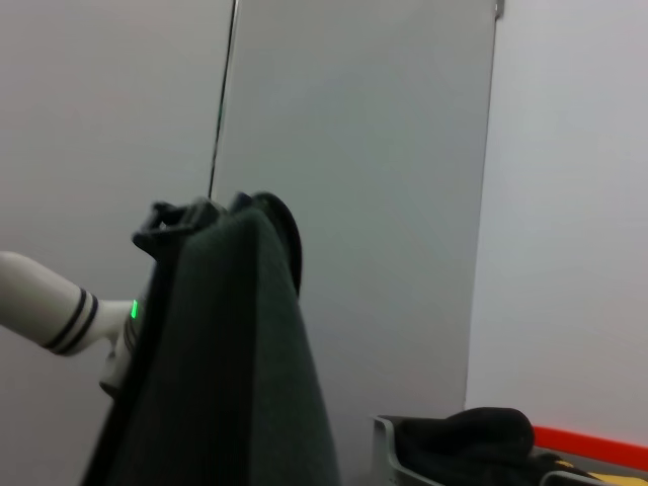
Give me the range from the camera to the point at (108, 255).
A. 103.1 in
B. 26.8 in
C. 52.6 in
B.
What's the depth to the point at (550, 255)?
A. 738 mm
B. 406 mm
A.
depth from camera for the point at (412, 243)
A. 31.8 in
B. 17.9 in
A.
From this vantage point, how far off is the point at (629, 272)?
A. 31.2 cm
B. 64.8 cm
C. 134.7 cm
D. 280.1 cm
B.
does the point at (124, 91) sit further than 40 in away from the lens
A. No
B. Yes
A.
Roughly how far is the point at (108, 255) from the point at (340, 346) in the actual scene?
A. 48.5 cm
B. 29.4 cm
B.
